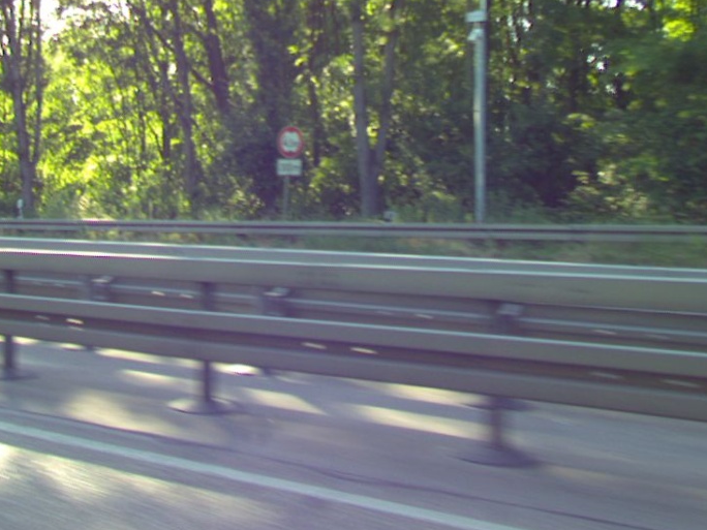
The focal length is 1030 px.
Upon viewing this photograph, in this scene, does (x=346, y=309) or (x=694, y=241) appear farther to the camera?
(x=694, y=241)

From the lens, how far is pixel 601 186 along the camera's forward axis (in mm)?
28886

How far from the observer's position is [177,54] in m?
37.4

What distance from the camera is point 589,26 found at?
27.8 metres

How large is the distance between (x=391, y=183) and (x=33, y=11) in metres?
21.5

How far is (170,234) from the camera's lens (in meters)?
26.1

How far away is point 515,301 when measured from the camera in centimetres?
590

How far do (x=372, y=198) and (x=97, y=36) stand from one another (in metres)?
14.3

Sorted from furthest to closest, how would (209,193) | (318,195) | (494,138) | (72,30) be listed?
(72,30), (209,193), (318,195), (494,138)

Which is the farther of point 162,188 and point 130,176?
point 130,176

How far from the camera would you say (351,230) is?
28.6 meters

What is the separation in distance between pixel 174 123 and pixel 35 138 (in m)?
5.90

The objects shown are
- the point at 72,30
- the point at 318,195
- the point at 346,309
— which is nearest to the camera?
the point at 346,309

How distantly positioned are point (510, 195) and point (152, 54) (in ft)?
54.4

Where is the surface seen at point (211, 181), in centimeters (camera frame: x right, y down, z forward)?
(-495, -279, 3559)

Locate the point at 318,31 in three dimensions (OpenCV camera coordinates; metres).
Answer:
(-1.23, -7.90, 36.07)

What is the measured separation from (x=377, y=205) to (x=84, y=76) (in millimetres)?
17141

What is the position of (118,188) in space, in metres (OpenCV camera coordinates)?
(-8.90, -2.77, 38.34)

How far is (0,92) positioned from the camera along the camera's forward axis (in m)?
41.9

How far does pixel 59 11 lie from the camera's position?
39.4m

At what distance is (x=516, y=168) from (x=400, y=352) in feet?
54.9

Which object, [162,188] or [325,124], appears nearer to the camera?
[162,188]

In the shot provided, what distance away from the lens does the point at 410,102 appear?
3304 centimetres
